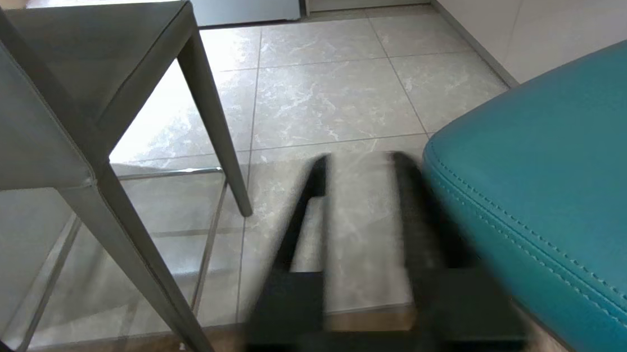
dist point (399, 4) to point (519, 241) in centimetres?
about 216 cm
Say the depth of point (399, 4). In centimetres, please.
about 207 cm
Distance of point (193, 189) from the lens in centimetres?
about 110 cm
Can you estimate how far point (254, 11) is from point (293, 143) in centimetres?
about 109 cm
